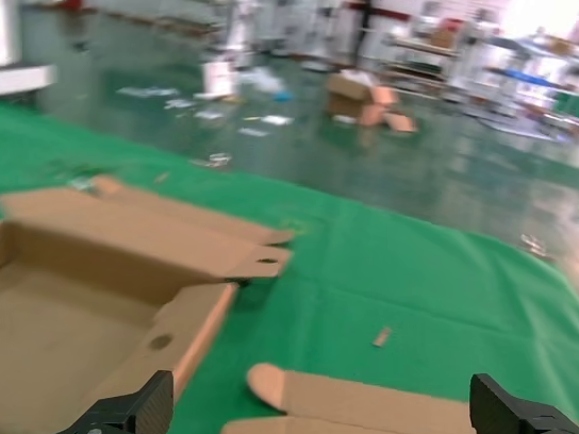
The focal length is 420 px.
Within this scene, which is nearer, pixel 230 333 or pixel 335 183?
pixel 230 333

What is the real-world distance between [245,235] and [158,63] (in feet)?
14.833

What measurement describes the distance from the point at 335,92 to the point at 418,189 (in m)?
1.509

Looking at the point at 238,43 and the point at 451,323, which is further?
the point at 238,43

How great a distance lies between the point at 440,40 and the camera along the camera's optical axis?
5.065 m

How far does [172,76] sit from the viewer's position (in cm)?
424.2

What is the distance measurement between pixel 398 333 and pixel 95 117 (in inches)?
121.26

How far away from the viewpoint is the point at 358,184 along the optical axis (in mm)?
2925

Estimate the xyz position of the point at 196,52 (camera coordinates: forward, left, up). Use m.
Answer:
(5.238, 1.181, 2.087)

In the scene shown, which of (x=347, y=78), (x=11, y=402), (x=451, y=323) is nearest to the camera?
(x=11, y=402)

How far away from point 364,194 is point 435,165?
106.5 cm

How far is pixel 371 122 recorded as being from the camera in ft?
13.376

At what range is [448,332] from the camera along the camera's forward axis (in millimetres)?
481

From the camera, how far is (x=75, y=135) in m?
0.772

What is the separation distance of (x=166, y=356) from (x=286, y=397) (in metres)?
0.112

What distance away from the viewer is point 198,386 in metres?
0.355

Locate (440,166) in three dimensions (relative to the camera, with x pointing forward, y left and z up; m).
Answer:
(3.529, -1.288, 0.433)

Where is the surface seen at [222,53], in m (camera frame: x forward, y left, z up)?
(4.919, 0.792, 1.948)

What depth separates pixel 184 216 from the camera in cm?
59.6

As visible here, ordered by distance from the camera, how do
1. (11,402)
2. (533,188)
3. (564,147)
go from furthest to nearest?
(564,147) > (533,188) > (11,402)

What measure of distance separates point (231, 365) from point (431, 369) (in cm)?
20.4

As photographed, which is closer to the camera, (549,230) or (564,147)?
(549,230)

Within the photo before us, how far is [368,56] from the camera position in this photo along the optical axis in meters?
5.358
